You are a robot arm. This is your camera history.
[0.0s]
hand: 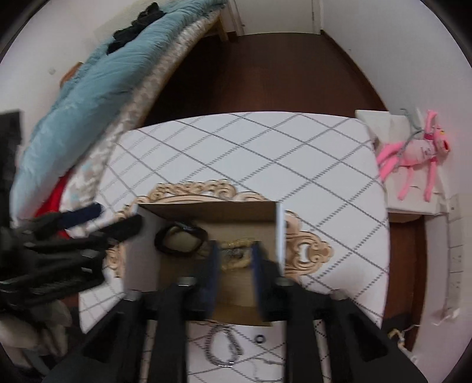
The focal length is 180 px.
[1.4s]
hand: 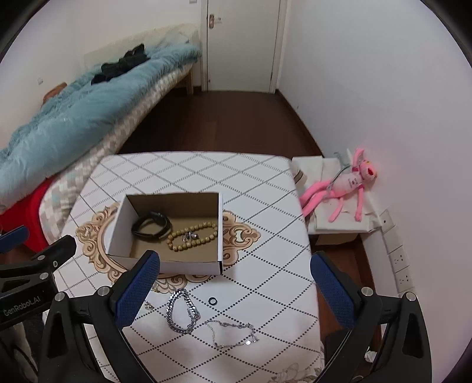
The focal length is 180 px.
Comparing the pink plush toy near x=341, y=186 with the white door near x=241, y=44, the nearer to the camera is the pink plush toy.
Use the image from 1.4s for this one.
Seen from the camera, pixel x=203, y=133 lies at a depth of 132.0 centimeters.
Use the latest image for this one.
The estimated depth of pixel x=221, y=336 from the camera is 21.5 centimeters.
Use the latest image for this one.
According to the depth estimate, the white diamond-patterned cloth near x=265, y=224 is 34.4 centimeters from the camera.
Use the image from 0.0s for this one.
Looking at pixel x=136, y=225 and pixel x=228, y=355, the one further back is pixel x=228, y=355.
